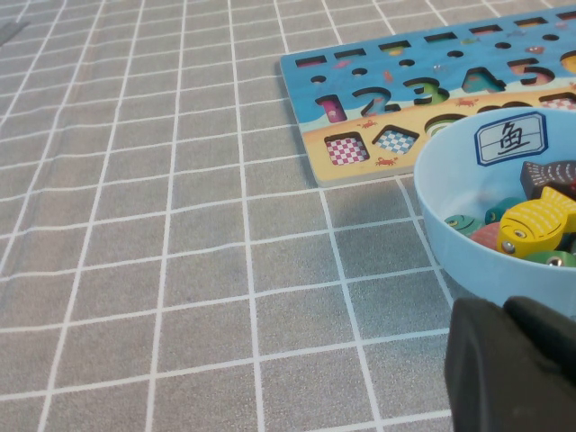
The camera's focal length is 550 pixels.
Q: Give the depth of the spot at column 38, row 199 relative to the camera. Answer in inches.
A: Around 16 in
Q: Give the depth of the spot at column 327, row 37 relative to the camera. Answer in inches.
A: Around 22 in
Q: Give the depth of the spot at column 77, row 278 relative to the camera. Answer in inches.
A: Around 13 in
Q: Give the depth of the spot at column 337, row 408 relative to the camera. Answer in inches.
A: Around 10 in
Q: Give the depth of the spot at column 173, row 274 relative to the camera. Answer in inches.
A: Around 13 in
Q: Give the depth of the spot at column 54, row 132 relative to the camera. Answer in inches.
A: Around 19 in
